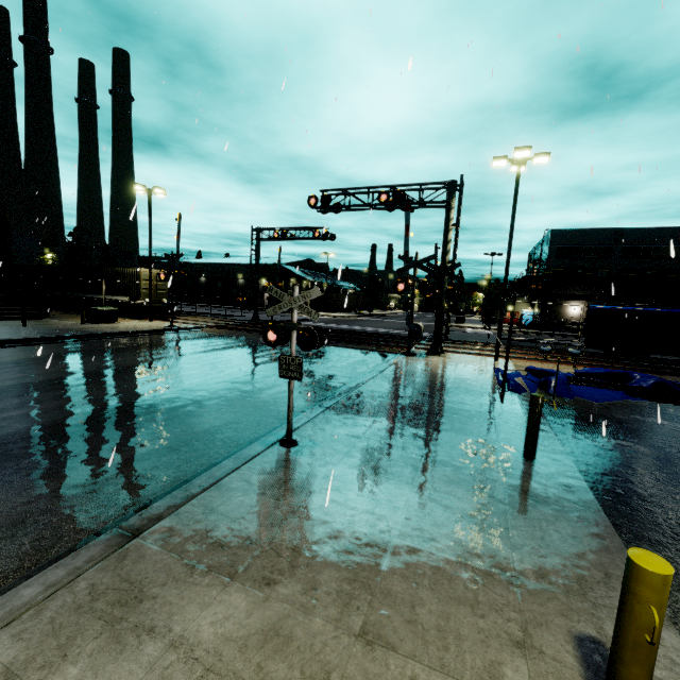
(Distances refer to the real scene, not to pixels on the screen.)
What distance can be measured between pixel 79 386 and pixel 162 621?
9258mm

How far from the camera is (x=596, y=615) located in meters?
3.04

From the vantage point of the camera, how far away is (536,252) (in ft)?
212

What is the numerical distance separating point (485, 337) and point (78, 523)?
31188mm

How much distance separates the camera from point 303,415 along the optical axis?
7.59 m

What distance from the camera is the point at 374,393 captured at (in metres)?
9.85

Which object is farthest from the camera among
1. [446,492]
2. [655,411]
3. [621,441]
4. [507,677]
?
[655,411]

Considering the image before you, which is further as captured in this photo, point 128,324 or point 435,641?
point 128,324

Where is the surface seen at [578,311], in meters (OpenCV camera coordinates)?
(35.54, -4.19, 50.66)

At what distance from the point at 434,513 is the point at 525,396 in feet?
25.2

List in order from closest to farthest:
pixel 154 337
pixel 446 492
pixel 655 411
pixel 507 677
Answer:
pixel 507 677
pixel 446 492
pixel 655 411
pixel 154 337

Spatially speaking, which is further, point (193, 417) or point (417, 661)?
point (193, 417)

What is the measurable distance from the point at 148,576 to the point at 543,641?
3477 mm

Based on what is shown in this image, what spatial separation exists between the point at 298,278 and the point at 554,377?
188ft

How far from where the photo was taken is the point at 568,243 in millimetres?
50344

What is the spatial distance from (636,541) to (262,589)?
463 centimetres

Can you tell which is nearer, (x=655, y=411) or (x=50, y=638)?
(x=50, y=638)

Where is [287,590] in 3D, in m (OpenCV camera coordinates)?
(-0.48, 2.29, 3.11)

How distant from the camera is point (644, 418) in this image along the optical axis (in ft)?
31.4

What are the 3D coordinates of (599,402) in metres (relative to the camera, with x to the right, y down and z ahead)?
(8.27, 1.98, 10.83)

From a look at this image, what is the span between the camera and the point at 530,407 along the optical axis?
6.06 metres

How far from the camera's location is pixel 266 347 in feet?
61.3

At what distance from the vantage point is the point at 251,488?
15.4 feet
